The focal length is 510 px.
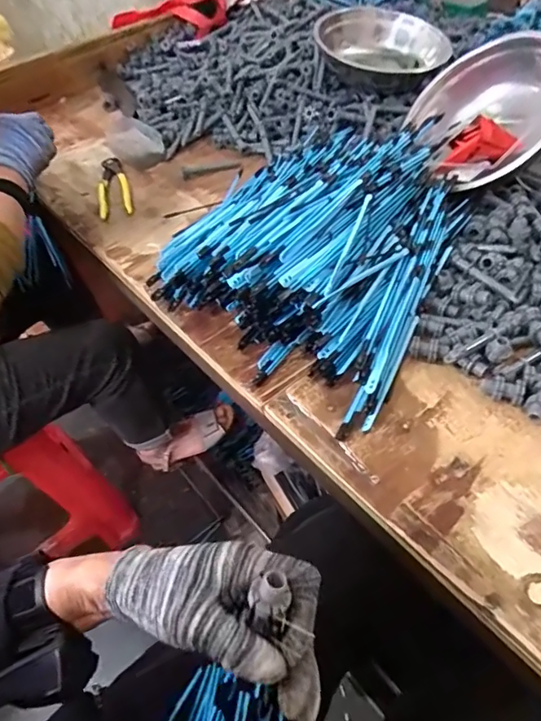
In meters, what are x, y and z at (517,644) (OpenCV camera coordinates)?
(0.178, 0.205, 0.361)

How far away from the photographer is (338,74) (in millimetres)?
908

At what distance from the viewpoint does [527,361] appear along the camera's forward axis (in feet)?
1.64

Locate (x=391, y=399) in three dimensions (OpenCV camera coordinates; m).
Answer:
(0.120, 0.039, 0.501)

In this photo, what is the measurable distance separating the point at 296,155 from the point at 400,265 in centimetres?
23.4

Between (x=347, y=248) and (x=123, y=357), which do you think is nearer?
(x=347, y=248)

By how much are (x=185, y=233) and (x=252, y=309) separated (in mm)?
223

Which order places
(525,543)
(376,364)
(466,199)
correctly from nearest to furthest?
(525,543), (376,364), (466,199)

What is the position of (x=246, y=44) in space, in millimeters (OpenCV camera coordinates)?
(-47, -618, 994)

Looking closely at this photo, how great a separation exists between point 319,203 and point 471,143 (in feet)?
0.81

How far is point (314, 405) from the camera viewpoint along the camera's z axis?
1.677 feet

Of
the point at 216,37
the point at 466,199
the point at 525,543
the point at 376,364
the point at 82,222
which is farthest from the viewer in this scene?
the point at 216,37

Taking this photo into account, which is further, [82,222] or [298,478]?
[298,478]

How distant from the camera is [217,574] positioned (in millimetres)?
295

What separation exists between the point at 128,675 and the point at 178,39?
119.8 cm

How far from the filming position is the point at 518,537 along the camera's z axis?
1.327ft

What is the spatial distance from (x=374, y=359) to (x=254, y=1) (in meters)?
1.02

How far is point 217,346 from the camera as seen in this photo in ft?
1.91

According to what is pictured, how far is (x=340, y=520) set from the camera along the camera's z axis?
53.6cm

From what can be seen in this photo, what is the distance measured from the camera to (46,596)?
0.34m

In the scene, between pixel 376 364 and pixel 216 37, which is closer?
pixel 376 364

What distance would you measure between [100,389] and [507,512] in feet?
2.21

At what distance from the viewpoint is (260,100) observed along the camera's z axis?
0.91m
